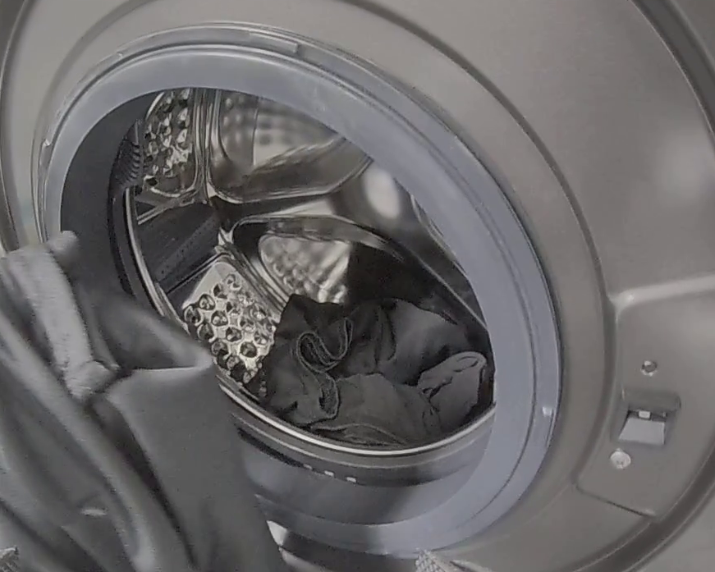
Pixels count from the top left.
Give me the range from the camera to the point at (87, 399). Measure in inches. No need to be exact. 5 in
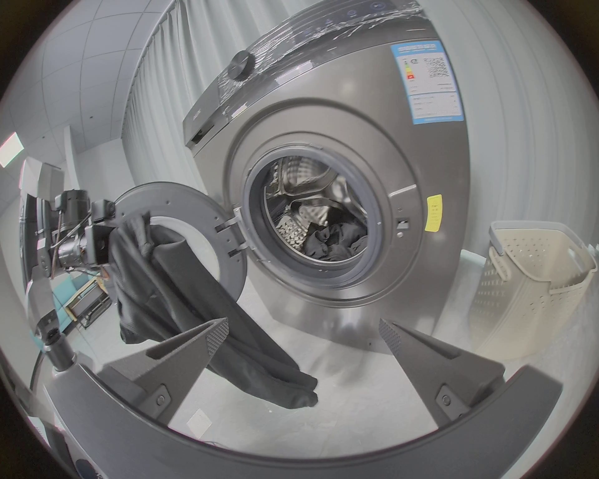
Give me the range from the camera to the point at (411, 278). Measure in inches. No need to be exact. 10 in
